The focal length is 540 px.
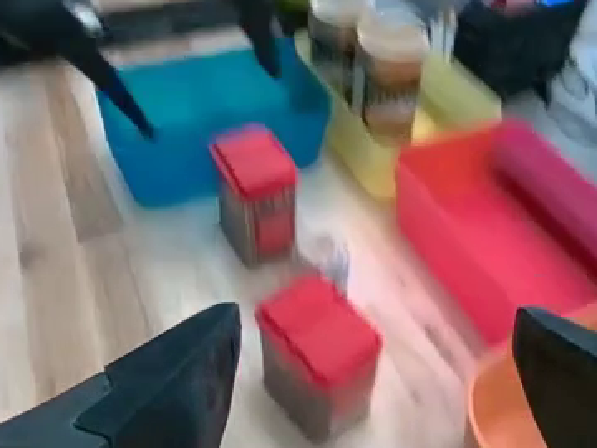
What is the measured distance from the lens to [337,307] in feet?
0.948

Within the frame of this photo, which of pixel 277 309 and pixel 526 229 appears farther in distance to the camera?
pixel 526 229

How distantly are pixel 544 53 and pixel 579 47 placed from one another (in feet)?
1.947

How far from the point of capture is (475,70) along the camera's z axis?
6.473 feet

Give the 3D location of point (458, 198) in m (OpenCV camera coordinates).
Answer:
(0.141, -0.022, 0.469)

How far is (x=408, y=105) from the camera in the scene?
445 millimetres

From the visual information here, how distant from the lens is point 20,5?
22.3 centimetres

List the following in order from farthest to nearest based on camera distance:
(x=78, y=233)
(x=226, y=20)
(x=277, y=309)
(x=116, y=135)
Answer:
1. (x=226, y=20)
2. (x=116, y=135)
3. (x=78, y=233)
4. (x=277, y=309)

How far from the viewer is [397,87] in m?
0.433

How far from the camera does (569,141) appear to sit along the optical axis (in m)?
1.979

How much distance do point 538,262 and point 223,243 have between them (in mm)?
249

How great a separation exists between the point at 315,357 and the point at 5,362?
0.713 feet

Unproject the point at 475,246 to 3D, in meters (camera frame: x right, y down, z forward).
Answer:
(0.143, 0.018, 0.429)

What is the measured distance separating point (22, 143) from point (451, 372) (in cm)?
43.1

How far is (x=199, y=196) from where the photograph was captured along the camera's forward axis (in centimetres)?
46.6

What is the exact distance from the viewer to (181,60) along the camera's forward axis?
503 mm

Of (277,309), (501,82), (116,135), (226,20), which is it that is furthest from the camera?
(501,82)

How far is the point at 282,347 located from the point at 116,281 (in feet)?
0.576

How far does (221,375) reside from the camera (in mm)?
94

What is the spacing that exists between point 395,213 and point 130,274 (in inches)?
8.55

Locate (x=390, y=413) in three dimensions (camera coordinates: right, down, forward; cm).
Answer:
(5.7, 11.8, 33.1)

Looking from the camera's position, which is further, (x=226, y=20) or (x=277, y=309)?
(x=226, y=20)

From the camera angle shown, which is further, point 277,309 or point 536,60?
point 536,60
